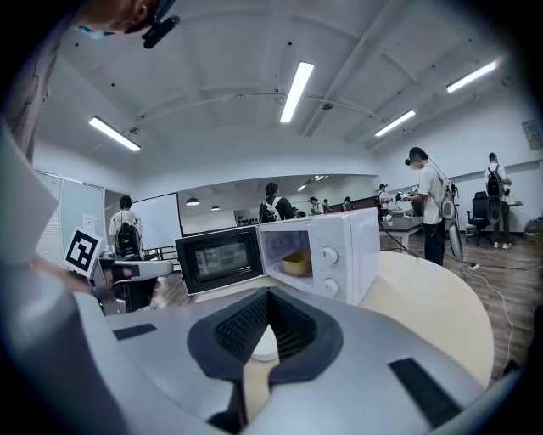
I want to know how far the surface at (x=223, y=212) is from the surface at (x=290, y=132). 316.8 cm
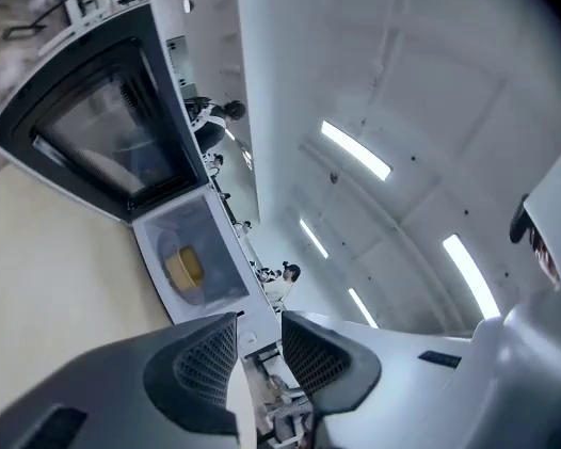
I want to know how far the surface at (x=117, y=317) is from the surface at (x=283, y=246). 501.3 cm
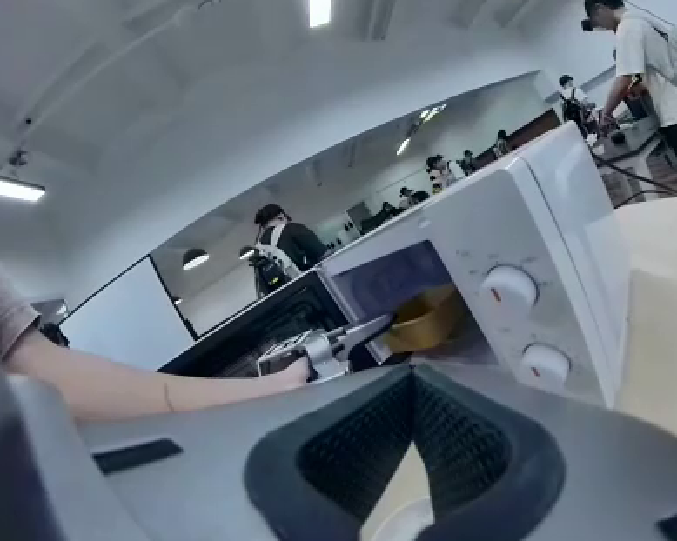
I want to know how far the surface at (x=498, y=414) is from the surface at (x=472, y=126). 514.1 cm
